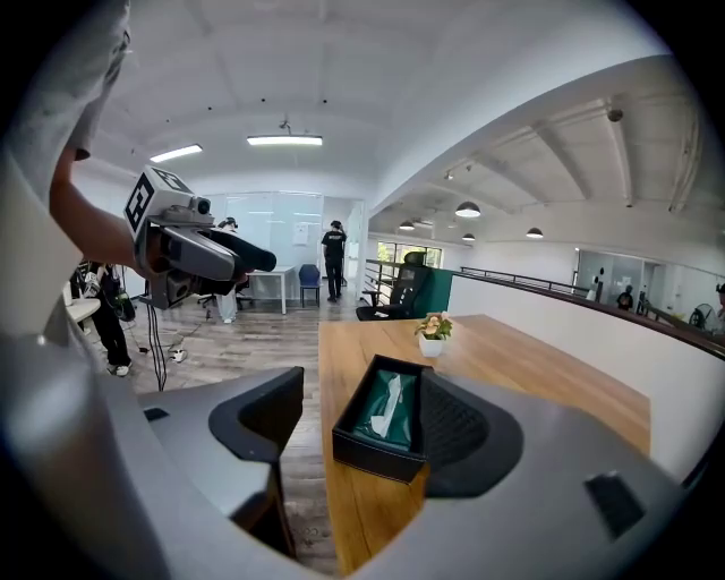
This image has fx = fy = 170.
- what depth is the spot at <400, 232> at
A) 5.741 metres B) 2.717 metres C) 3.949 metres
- A)
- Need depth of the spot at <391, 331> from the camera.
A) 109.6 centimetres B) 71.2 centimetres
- B)
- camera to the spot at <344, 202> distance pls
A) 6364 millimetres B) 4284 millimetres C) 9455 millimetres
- B)
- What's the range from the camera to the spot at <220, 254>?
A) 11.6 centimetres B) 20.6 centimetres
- A)
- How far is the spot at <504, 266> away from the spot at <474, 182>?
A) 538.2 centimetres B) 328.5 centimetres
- B)
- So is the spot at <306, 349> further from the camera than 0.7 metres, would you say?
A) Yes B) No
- A)
